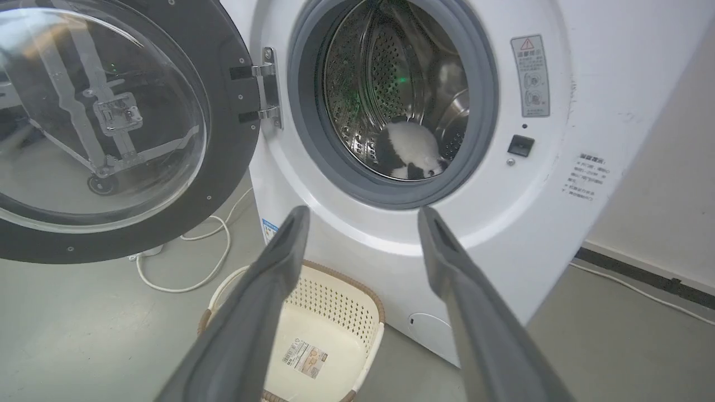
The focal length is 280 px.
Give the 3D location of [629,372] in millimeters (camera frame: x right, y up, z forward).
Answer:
(593, -373, 547)

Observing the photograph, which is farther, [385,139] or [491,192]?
[385,139]

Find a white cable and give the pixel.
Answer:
[181, 290]

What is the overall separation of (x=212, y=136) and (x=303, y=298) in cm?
40.0

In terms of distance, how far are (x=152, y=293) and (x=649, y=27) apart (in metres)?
0.976

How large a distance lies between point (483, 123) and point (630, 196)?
665 mm

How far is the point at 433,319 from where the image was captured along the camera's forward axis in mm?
505

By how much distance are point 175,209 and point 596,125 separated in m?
0.579

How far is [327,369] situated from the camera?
54.6 cm

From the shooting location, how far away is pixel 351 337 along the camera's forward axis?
59.3 centimetres

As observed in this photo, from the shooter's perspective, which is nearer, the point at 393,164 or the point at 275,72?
the point at 275,72

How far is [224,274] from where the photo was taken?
73.7cm

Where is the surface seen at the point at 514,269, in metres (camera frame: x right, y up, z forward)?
(0.213, -0.094, 0.362)

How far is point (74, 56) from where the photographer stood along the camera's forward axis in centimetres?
28.2

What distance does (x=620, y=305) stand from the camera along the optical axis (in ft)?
2.250

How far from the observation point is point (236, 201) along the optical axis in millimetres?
1020

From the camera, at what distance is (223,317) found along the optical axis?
0.214 feet

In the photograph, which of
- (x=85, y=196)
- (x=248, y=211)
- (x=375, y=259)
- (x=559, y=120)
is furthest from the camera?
(x=248, y=211)
